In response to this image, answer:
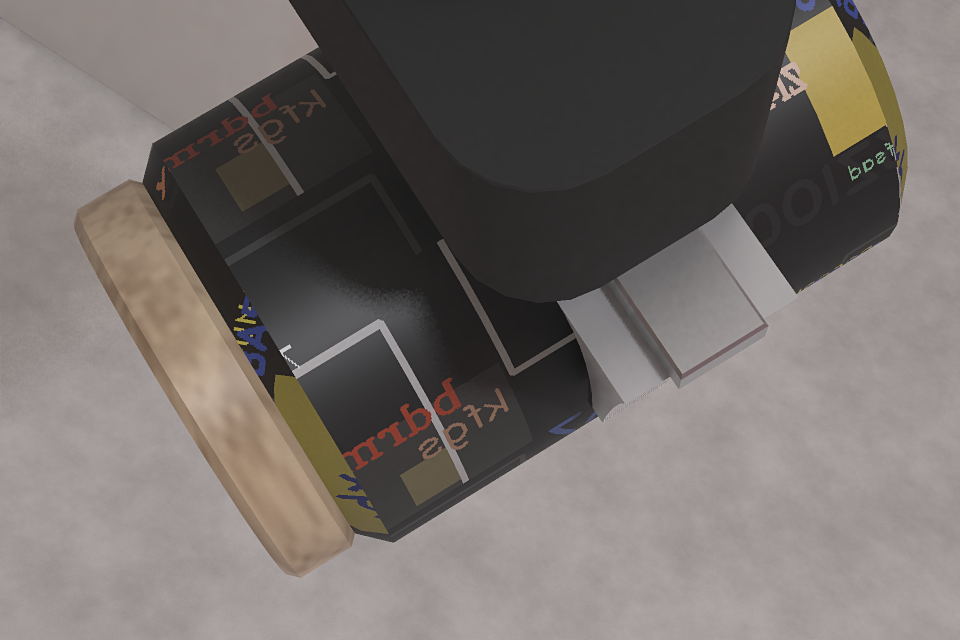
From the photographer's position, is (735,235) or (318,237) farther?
(318,237)

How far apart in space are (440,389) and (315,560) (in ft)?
0.146

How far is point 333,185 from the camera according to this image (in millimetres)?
310

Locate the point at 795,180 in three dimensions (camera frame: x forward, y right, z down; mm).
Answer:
(322, 55, -24)

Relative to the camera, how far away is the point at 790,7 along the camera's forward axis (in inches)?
8.19

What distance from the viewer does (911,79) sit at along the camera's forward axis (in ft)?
7.264

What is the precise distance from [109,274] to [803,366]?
1609mm

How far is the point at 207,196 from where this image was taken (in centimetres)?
31.4

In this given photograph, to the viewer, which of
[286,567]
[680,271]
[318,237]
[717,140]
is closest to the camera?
[717,140]

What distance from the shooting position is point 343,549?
340 mm

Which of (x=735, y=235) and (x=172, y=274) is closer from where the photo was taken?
(x=735, y=235)

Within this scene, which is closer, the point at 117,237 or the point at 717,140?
the point at 717,140

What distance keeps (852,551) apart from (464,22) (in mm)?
1586

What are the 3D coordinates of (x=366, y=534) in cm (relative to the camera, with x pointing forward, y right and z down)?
(34.0, -2.1, 4.0)

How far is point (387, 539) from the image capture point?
0.339 meters

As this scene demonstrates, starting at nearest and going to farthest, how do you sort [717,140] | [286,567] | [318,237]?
[717,140] → [318,237] → [286,567]

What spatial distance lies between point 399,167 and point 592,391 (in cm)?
7.9

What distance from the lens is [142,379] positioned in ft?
5.508

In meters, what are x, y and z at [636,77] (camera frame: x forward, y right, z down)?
(0.207, 0.018, -0.027)

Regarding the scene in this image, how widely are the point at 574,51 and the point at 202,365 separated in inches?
4.75

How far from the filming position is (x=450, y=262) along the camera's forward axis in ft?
1.013

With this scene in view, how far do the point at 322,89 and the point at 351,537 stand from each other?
0.082m

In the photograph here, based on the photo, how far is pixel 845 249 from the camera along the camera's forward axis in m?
0.343
